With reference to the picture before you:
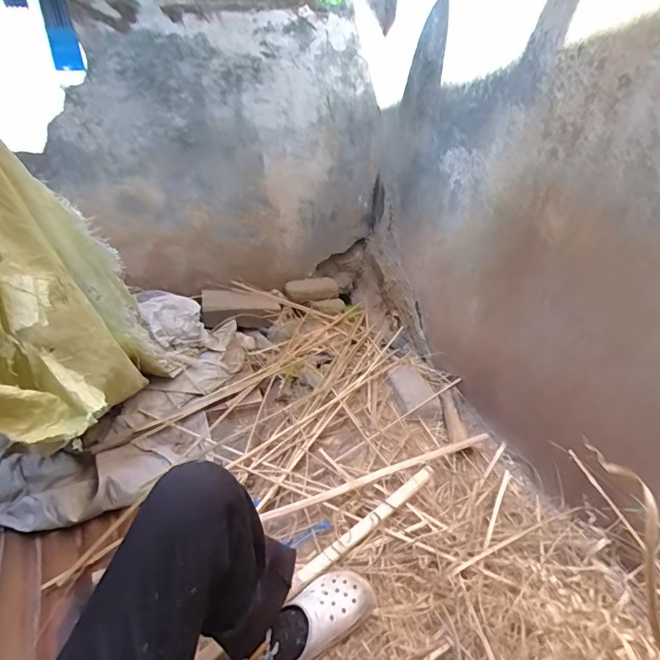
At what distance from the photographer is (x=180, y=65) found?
1196mm

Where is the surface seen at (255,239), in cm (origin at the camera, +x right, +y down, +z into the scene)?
(-27.3, -33.2, 155.3)

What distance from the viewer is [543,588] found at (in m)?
0.756

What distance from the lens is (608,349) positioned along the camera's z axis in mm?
799

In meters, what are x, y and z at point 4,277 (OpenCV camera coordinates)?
(-0.460, -0.074, 0.595)

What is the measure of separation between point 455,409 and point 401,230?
659 millimetres

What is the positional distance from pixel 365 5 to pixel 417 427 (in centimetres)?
123.4

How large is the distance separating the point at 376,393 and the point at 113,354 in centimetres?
75.7

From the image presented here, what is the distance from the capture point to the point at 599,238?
0.786 m

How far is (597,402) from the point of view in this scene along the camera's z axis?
841mm

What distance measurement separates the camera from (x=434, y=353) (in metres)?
1.393

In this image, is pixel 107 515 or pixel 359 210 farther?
pixel 359 210

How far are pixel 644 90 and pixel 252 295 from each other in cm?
127.0

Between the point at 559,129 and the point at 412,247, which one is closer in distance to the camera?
the point at 559,129

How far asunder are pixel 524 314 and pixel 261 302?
0.916 meters

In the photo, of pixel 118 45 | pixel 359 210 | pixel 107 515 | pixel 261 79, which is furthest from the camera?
pixel 359 210

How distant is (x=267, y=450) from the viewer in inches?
43.01

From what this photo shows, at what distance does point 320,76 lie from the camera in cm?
134.3

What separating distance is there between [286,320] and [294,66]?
2.677 ft

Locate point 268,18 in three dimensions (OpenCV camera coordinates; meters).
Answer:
(-0.176, -0.891, 1.204)

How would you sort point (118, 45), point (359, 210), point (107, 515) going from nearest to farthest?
point (107, 515), point (118, 45), point (359, 210)

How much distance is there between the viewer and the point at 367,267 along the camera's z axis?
1.789m

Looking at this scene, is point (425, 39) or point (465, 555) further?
point (425, 39)
